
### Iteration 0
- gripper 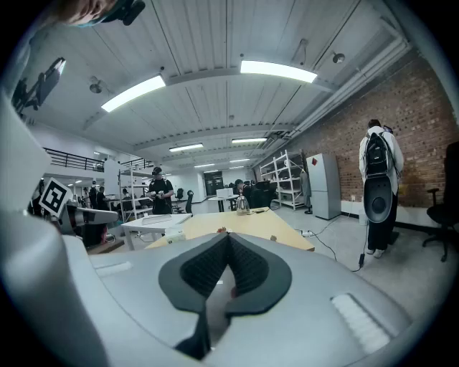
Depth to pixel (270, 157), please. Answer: 16.9 feet

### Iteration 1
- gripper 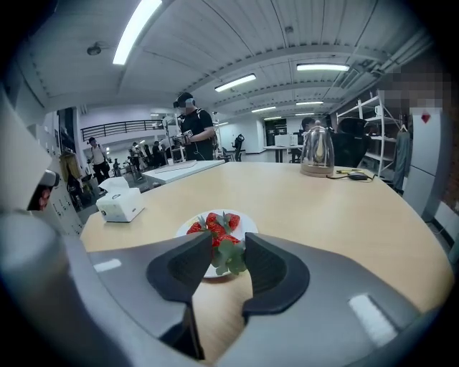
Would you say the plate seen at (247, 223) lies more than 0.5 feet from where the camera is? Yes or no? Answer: yes
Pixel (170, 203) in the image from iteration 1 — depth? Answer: 1.1 feet
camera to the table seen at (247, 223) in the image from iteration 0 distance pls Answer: 3.0 feet
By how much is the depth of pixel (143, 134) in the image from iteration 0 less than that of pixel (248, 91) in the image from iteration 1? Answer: 2.7 feet
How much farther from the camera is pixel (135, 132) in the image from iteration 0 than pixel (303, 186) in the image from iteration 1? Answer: 6.8 feet
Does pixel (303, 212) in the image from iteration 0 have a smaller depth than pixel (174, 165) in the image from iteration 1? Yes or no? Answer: no
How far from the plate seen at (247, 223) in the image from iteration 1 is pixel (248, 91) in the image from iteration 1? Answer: 15.5 feet
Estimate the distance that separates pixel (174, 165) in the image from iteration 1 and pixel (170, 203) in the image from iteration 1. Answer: 2.8 feet
